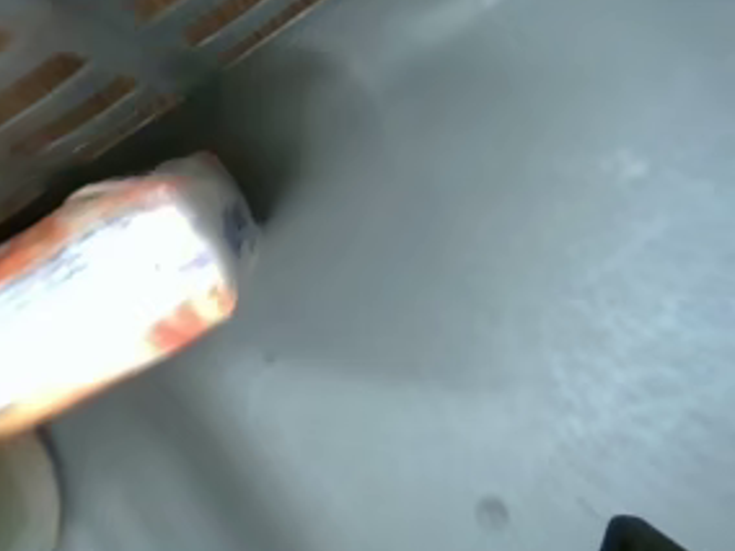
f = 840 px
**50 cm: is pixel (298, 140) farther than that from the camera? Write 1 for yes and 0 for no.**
0

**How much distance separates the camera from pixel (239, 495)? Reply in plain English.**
Depth: 20.2 cm.

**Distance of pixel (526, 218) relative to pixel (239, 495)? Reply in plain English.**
Close to 9.3 cm.

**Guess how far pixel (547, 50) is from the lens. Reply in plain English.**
I'd estimate 18.1 cm.

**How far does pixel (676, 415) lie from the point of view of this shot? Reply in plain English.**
19.6 cm, roughly.

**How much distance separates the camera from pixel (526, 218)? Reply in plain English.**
Estimated at 18.8 cm.

